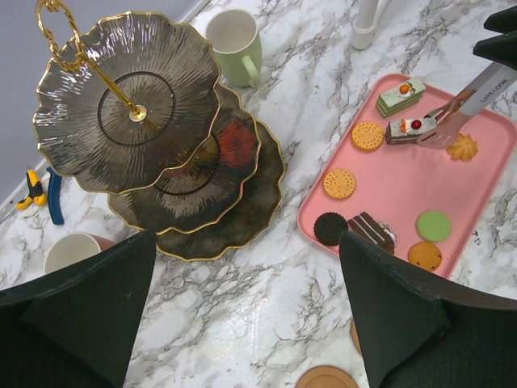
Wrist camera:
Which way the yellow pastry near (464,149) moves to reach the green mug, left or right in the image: left.
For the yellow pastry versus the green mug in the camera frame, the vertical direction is down.
